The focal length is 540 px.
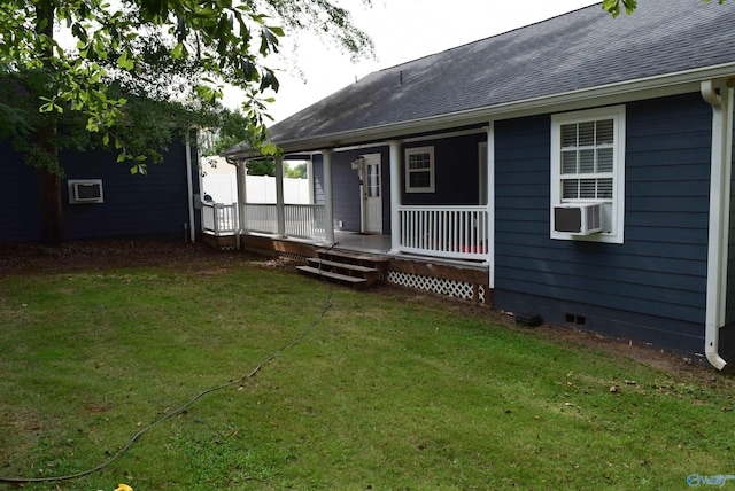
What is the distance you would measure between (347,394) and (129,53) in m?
2.88

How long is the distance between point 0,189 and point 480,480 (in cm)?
1293

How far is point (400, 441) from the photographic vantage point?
3582 millimetres

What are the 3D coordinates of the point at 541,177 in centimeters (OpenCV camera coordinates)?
(210, -82, 653)

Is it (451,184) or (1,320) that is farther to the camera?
(451,184)

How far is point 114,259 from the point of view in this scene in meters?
11.3

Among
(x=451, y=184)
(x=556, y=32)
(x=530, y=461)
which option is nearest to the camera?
(x=530, y=461)

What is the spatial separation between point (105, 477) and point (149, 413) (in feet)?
2.76

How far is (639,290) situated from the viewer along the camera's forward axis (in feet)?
18.7

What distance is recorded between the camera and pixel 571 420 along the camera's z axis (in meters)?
3.94

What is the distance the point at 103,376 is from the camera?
4.64 m

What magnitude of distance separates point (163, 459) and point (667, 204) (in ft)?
16.4

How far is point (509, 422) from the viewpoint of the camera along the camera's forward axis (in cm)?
388

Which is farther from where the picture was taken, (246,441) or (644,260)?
(644,260)

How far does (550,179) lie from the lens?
21.0ft

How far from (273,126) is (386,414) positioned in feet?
34.5

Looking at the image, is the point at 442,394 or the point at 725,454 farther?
the point at 442,394

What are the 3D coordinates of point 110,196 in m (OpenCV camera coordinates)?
(-6.43, -1.22, 13.58)

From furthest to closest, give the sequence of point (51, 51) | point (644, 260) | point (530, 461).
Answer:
point (644, 260) → point (51, 51) → point (530, 461)

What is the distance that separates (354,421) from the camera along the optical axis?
3.87 metres

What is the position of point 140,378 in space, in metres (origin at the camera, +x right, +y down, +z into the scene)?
(-1.93, 1.13, 4.62)

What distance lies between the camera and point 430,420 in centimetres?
389

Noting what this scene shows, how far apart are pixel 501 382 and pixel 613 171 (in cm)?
270
